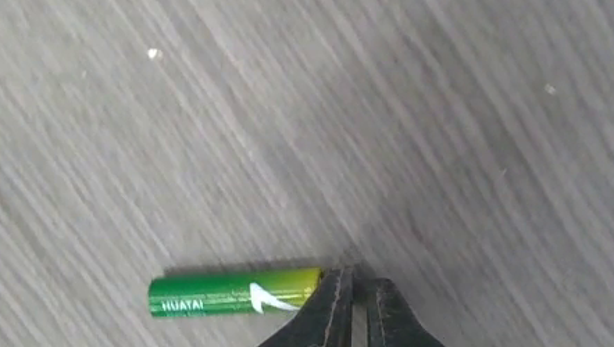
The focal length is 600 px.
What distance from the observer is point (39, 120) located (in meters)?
0.159

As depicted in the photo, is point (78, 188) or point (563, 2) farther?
point (78, 188)

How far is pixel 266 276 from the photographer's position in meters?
0.151

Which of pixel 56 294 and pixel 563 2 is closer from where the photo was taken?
pixel 563 2

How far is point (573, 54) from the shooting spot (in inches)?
5.31

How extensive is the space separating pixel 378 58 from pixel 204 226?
6.0 centimetres

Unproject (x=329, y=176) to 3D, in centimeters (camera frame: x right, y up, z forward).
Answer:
(0.6, -0.1, 14.8)

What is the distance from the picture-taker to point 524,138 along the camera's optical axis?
139 millimetres

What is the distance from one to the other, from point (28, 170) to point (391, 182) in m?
0.092

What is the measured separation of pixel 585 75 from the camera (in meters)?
0.135

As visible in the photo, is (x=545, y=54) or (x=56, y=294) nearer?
(x=545, y=54)

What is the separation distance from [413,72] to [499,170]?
1.22 inches

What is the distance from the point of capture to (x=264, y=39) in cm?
14.6

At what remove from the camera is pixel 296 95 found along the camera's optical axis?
0.147 meters

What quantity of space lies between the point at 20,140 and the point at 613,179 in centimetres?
14.7

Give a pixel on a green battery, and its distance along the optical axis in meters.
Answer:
(232,294), 0.150 meters

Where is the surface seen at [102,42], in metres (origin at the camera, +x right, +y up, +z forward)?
(-0.049, 0.031, 0.153)

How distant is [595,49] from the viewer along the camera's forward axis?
0.134 m
